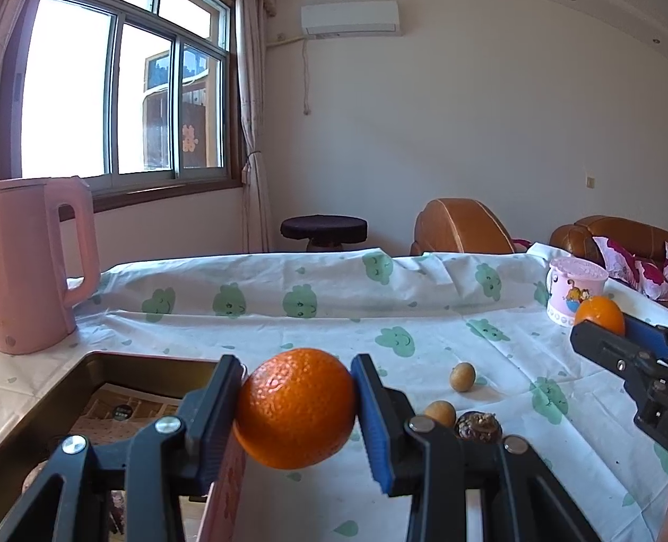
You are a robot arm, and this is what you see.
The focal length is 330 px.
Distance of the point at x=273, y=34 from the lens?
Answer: 2.20 metres
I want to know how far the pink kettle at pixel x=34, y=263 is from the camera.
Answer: 0.26 metres
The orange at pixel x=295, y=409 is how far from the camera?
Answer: 0.09 metres
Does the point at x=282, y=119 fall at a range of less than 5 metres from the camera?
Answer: yes
